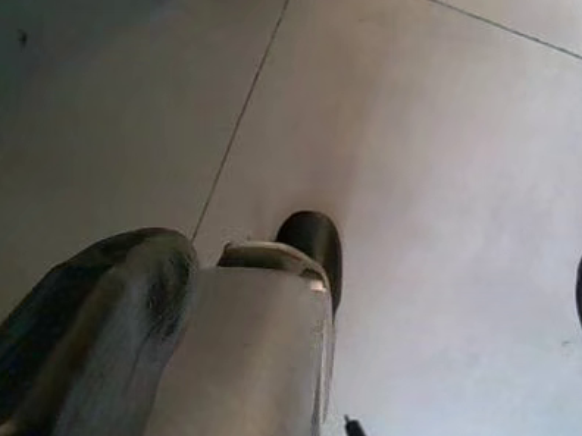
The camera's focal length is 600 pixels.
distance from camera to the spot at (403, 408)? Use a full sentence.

The distance from the camera to the spot at (403, 408) comes out to 25.4 inches.

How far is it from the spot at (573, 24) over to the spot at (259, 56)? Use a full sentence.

The actual distance between the spot at (573, 24) and the spot at (259, 56) is close to 13.2 inches.

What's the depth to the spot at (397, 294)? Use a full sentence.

Seen from the camera, the spot at (397, 294) lies at a depth of 25.0 inches.

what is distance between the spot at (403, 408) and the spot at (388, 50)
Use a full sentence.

As the crow flies, the spot at (403, 408) to the spot at (388, 50) is 15.2 inches.

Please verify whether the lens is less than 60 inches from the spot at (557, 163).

yes

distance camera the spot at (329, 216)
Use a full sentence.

Relative to the camera, the spot at (329, 216) sits at a depth of 25.0 inches.

